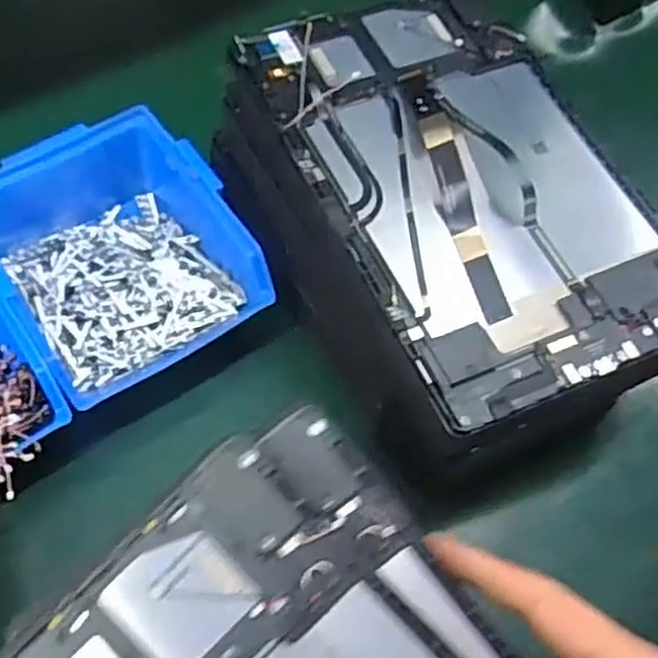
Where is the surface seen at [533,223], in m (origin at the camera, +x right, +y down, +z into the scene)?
(0.095, -0.048, 0.365)

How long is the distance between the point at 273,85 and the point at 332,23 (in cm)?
6.1

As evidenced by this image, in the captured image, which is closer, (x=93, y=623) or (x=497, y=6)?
(x=93, y=623)

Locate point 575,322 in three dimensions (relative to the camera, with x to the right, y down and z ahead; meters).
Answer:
(0.108, -0.002, 0.338)

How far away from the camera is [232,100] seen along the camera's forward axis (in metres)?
0.414

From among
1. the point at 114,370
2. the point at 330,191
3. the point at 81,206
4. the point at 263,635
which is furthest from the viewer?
the point at 81,206

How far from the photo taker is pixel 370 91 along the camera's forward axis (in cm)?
39.8

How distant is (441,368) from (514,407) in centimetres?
3.4

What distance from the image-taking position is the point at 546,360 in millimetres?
328

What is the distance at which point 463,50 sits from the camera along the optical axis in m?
0.419

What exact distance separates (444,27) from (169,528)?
0.309 m

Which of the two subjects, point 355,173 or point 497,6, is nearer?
point 355,173

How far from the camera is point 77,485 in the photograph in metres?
0.400

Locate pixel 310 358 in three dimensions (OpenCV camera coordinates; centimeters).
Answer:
(-1.1, 1.7, 42.0)

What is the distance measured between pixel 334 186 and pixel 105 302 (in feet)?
0.491

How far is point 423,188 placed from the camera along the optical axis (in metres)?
0.368

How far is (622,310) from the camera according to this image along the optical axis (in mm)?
345

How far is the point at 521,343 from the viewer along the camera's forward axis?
1.083ft

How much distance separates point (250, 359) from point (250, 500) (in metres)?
0.178

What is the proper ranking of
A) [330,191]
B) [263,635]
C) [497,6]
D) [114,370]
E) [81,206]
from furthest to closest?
[497,6], [81,206], [114,370], [330,191], [263,635]

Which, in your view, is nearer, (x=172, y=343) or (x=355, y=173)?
(x=355, y=173)

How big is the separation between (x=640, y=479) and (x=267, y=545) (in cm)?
25.5

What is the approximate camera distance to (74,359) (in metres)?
0.403
